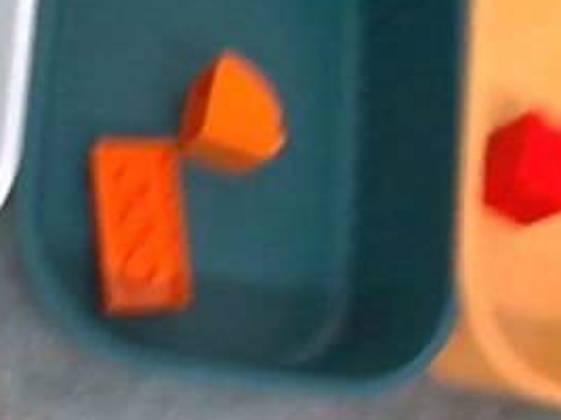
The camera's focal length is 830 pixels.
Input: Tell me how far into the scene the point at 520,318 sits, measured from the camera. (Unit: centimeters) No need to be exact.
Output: 40
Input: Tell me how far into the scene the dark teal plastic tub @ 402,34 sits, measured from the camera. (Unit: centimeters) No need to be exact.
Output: 37
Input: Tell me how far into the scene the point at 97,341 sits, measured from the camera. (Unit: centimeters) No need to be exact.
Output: 24
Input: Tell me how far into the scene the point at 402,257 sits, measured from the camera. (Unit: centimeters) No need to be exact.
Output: 34
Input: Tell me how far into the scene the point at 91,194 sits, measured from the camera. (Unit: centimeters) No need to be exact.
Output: 32
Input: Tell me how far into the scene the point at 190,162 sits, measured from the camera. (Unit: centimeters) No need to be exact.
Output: 34
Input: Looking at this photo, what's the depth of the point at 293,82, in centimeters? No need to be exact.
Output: 38
